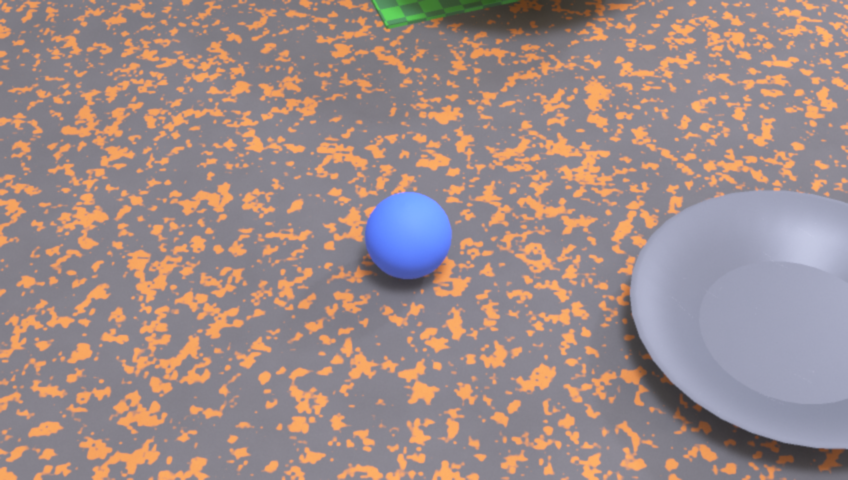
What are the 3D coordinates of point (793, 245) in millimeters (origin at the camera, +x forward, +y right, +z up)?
(554, 173, -3)

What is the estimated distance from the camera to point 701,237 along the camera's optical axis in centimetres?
55.1

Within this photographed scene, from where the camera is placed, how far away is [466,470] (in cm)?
48.1

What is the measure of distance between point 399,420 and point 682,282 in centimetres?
14.4

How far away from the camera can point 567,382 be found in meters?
0.511

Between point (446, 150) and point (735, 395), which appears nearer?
point (735, 395)

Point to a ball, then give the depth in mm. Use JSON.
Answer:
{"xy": [408, 235], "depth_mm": 525}

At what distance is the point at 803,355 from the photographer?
20.24 inches

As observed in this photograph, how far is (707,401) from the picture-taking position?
18.90 inches

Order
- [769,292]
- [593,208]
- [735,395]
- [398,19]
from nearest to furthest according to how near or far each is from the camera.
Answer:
[735,395] → [769,292] → [593,208] → [398,19]

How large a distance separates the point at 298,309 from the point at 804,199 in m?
0.243

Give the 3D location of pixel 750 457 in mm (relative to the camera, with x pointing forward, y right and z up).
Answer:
(483, 133, -89)

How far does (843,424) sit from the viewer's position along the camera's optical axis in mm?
478

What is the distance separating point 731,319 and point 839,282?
5.7 centimetres

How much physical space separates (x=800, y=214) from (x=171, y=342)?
0.974ft

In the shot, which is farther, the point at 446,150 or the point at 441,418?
the point at 446,150

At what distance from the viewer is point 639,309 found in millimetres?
514

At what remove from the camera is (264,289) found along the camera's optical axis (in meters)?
0.550
